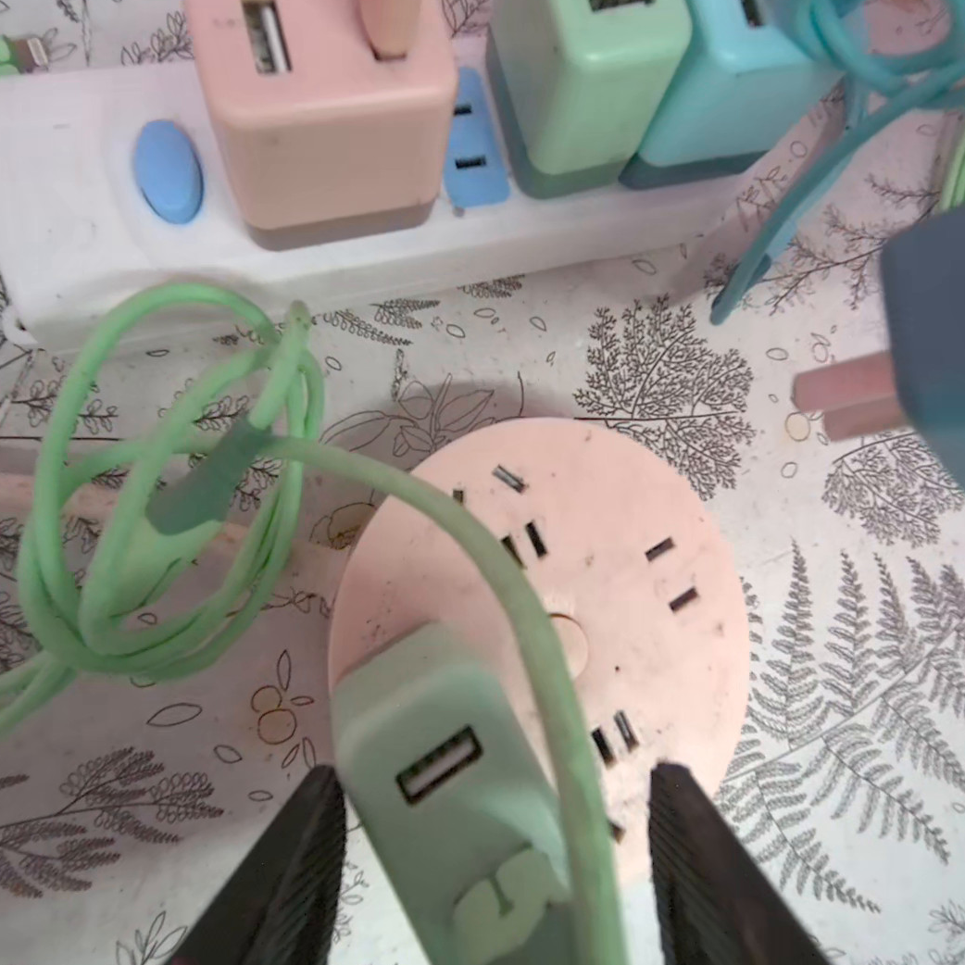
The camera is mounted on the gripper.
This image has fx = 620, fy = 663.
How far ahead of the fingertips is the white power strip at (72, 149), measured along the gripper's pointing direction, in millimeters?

80 mm

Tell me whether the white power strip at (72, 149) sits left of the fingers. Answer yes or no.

Yes

